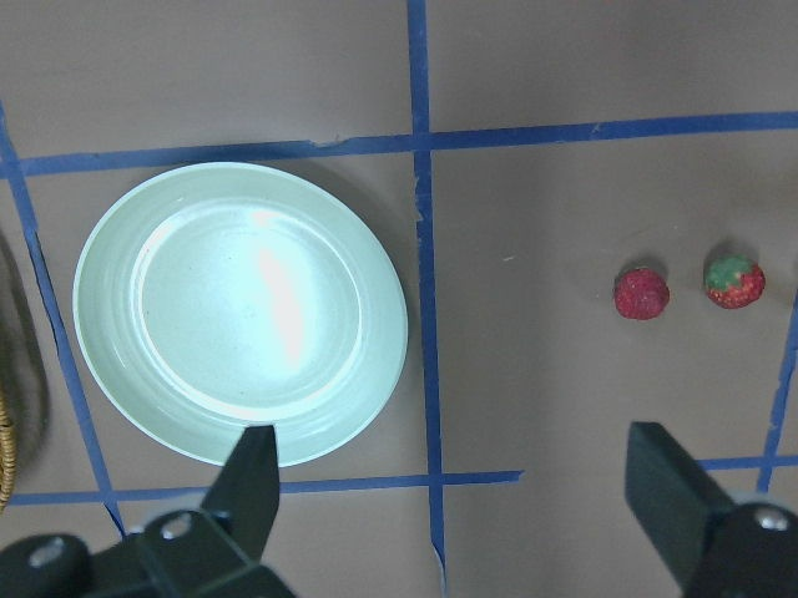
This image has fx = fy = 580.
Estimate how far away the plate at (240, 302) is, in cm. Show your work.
Physical span ≈ 19.4 cm
Edge pixels: (74, 307), (406, 319)
Span in pixels = √((406 - 74)² + (319 - 307)²) = 332 px
Distance = focal length × physical span / span in pixels = 580 × 19.4 / 332 = 33.9 cm
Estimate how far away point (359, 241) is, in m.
0.336
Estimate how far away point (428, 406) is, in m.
0.395
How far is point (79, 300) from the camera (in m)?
0.340
